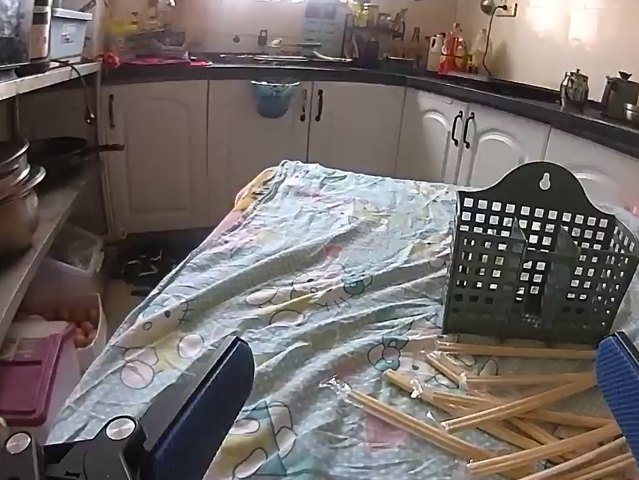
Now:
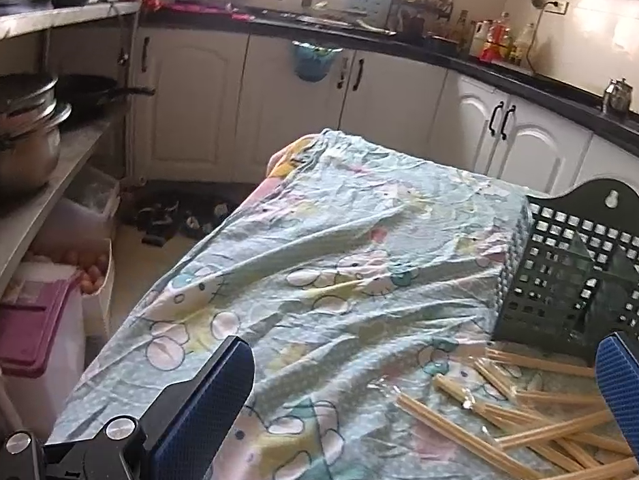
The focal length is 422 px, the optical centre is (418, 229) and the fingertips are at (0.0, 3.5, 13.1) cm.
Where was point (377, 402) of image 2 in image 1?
[329, 400]
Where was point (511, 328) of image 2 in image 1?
[462, 320]
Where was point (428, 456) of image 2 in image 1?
[379, 445]
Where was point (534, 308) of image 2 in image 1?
[480, 297]
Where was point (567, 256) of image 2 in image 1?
[506, 242]
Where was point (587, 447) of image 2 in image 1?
[545, 425]
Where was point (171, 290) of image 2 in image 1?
[141, 320]
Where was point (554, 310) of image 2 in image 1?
[501, 297]
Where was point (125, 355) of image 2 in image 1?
[102, 379]
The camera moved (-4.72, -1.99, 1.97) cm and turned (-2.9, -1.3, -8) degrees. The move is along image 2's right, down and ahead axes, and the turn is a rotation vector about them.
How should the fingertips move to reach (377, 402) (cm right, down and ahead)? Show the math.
Match in image 1: (329, 400)
Lens distortion: too large to triangulate
Estimated depth ≈ 27.7 cm
Right of the camera ≈ -2.8 cm
Down from the camera ≈ 12.2 cm
From the fingertips = (right, down, depth) - fingertips = (-2.8, 12.2, 27.7) - (0.0, 3.5, 13.1) = (-2.8, 8.7, 14.6) cm
Between the fingers? no
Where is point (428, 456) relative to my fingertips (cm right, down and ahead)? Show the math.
Match in image 1: (379, 445)
Lens distortion: too large to triangulate
Estimated depth ≈ 24.7 cm
Right of the camera ≈ 0.7 cm
Down from the camera ≈ 14.8 cm
From the fingertips = (right, down, depth) - fingertips = (0.7, 14.8, 24.7) - (0.0, 3.5, 13.1) = (0.7, 11.3, 11.6) cm
Between the fingers? no
